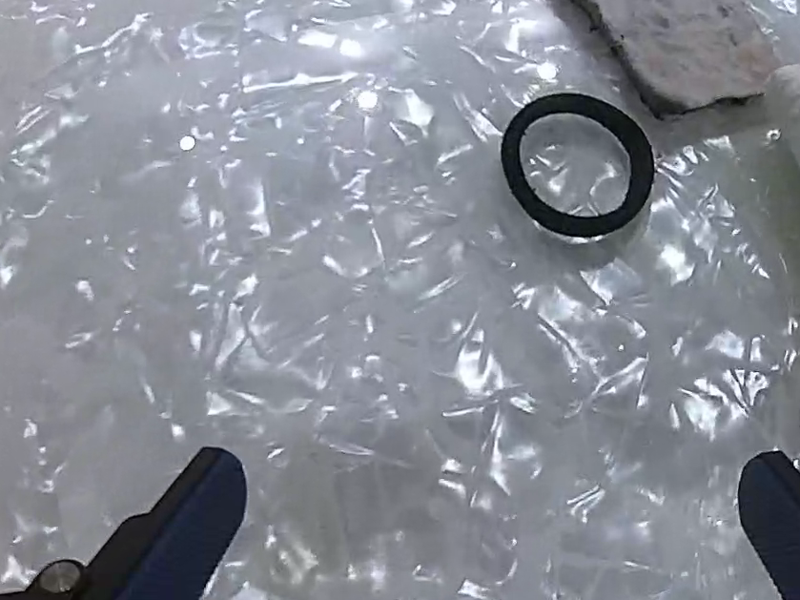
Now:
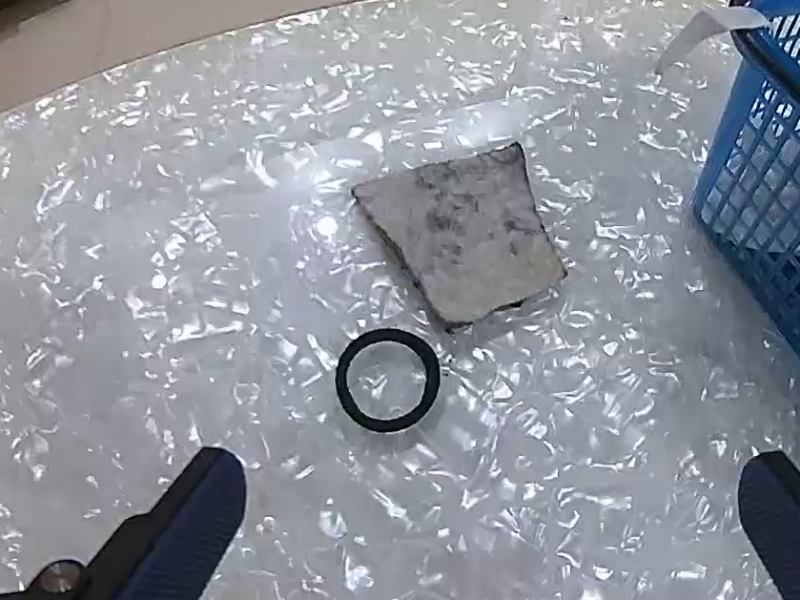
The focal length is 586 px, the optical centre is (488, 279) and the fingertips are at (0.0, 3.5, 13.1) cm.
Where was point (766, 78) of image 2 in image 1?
out of view
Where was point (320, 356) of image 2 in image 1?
[472, 121]
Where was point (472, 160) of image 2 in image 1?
out of view
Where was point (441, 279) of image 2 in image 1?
[648, 50]
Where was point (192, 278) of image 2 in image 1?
[281, 13]
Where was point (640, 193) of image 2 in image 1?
out of view
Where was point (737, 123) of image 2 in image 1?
out of view
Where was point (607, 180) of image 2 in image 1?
out of view
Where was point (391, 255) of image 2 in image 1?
[576, 13]
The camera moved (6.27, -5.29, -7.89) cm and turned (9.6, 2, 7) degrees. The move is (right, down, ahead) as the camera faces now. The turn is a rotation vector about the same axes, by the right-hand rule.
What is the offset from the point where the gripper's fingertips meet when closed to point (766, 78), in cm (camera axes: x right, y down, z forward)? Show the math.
In image 1: out of view, so can't triangulate
Depth by eye ≈ 20.8 cm
Right of the camera ≈ 11.3 cm
Down from the camera ≈ -8.1 cm
From the fingertips = (right, down, depth) - fingertips = (11.3, -8.1, 20.8) - (0.0, 3.5, 13.1) = (11.3, -11.6, 7.7) cm
Is that point where the fingertips would close? no
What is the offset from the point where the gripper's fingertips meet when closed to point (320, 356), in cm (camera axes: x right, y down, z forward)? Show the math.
In image 1: (472, 121)
Lens distortion: small
With the camera's turn undone = (472, 121) rotated by (-9.6, -2, -7) degrees = (440, 226)
Disparity in y = 226 - 356 = -130 px
Pixels from centre = 226 - 279 = -53 px
Depth = (focal length * move down - pixels from centre * move ahead) / disparity = (586 * (-5.29) - (-53) * (-7.89)) / (-130) = (-3099.94 - 418.17) / (-130) = -3518.11 / (-130) = 27.1 cm
Right of the camera ≈ -8.0 cm
Down from the camera ≈ 3.7 cm
From the fingertips = (right, down, depth) - fingertips = (-8.0, 3.7, 27.1) - (0.0, 3.5, 13.1) = (-8.0, 0.2, 14.0) cm
Is that point where the fingertips would close? no
